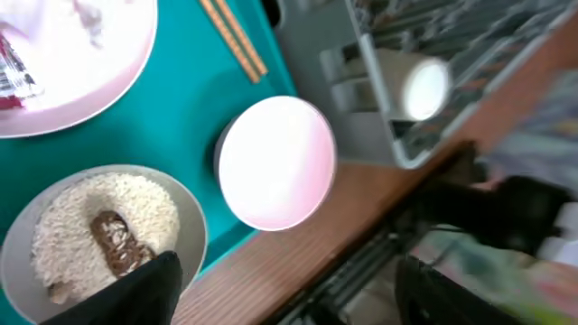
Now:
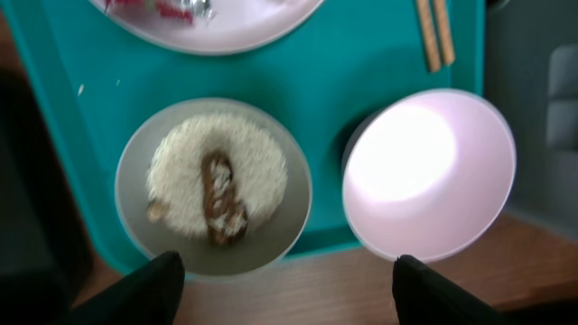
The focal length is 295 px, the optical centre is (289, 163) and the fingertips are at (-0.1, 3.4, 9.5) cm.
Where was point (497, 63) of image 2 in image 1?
[294, 66]
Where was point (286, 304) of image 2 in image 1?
[221, 307]
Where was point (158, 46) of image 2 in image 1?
out of view
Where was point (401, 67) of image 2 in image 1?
[231, 86]
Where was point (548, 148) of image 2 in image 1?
[343, 114]
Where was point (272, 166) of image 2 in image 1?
[158, 203]
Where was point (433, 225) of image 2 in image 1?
[300, 192]
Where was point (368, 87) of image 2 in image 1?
[213, 108]
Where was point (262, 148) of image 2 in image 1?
[143, 192]
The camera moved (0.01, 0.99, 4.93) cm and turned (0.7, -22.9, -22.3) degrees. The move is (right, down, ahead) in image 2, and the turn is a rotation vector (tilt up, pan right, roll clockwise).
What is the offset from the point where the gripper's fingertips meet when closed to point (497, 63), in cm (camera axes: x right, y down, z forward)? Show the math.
In image 1: (294, 66)
Lens distortion: small
With the camera's turn undone = (294, 66) rotated by (-0.7, 22.9, 22.3) degrees = (458, 93)
Shift in x = 458 - 497 = -39 px
Pixels from centre = 458 - 289 = 169 px
Depth = (focal length * move right - pixels from centre * move ahead) / shift = (295 * 0.01 - 169 * 4.93) / (-39) = (2.95 - 833.17) / (-39) = -830.22 / (-39) = 21.3 cm
Right of the camera ≈ 15.2 cm
Down from the camera ≈ -7.3 cm
Offset = (right, down, depth) - fingertips = (15.2, -7.3, 21.3) - (-0.1, 3.4, 9.5) = (15.3, -10.7, 11.8) cm
Between the fingers? no
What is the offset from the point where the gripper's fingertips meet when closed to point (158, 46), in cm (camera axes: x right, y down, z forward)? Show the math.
In image 1: out of view, so can't triangulate
Depth by eye ≈ 19.9 cm
Right of the camera ≈ -9.0 cm
Down from the camera ≈ -8.0 cm
Offset = (right, down, depth) - fingertips = (-9.0, -8.0, 19.9) - (-0.1, 3.4, 9.5) = (-8.9, -11.4, 10.4) cm
Between the fingers? no
